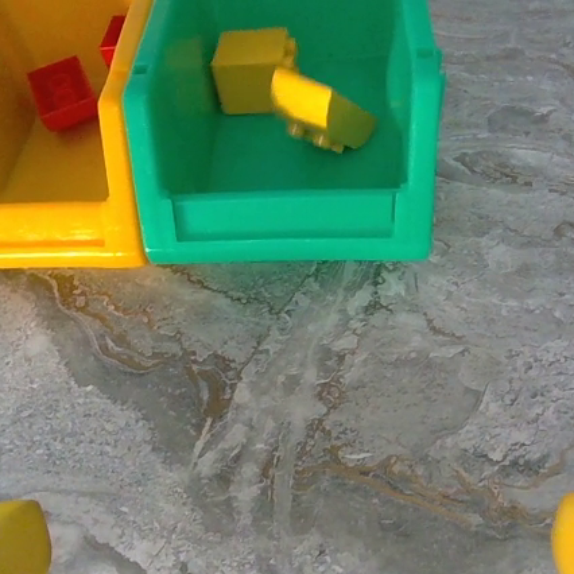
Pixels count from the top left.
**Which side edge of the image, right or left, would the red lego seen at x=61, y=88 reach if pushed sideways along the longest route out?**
Right

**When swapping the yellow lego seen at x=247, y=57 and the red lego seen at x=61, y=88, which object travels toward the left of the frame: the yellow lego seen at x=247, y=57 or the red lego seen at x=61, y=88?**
The yellow lego

